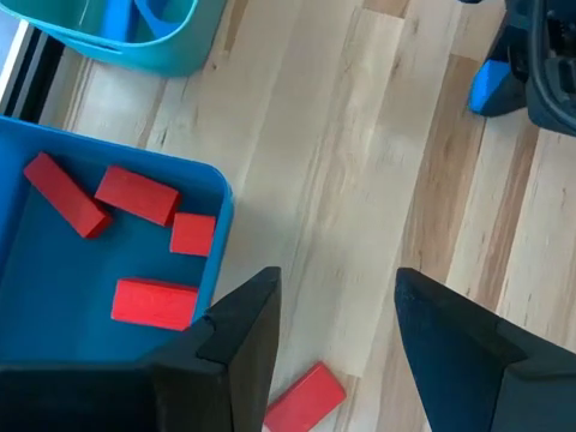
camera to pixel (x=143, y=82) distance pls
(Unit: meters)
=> 0.332 m from the camera.
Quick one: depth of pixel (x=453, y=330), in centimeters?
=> Somewhere near 7.1 cm.
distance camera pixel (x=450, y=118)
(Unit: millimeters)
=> The camera is 311 mm from pixel (x=450, y=118).
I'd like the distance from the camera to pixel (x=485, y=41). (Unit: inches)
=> Maybe 12.4 in.
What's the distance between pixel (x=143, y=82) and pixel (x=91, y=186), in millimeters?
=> I'd say 96 mm.
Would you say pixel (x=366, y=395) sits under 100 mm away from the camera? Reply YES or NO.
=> NO
